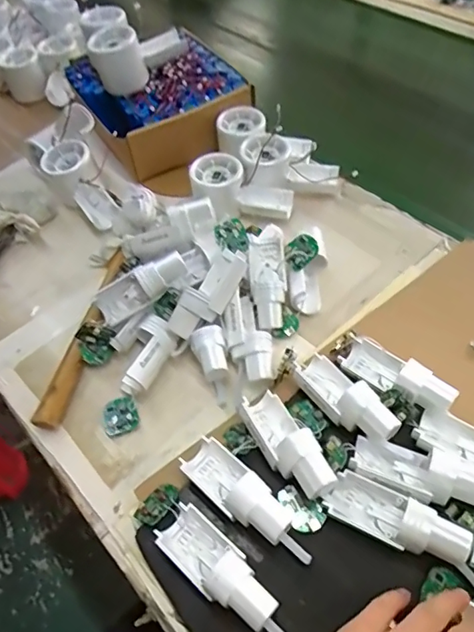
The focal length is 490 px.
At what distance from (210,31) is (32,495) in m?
1.240

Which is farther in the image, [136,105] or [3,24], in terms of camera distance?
[3,24]

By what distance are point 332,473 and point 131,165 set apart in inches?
16.98

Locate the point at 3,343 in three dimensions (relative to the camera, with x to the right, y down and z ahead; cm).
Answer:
(-23.0, 2.7, 48.7)

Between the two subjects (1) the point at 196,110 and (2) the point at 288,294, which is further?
(1) the point at 196,110

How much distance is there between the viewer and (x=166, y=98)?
0.597 meters

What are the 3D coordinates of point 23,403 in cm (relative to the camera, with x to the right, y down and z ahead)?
(-19.6, 8.1, 45.5)

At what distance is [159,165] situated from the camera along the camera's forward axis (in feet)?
2.038

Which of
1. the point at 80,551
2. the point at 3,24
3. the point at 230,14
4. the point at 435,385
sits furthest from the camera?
the point at 230,14

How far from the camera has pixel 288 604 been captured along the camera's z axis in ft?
1.086

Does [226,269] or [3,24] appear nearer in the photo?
[226,269]

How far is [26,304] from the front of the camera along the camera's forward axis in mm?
516

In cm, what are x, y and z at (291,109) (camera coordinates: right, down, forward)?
(12.9, -49.3, 118.0)

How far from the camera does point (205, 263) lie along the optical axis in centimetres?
47.1

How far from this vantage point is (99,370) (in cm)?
45.7

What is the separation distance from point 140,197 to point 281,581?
37.4cm

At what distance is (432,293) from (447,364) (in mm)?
74

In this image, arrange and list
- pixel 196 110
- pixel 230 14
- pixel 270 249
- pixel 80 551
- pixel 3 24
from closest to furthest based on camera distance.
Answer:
pixel 270 249
pixel 196 110
pixel 3 24
pixel 80 551
pixel 230 14

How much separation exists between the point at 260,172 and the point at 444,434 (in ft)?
1.085

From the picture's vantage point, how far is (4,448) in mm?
1090

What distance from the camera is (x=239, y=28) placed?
1329 mm

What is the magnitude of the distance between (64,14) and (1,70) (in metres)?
0.212

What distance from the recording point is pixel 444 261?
49.6 cm
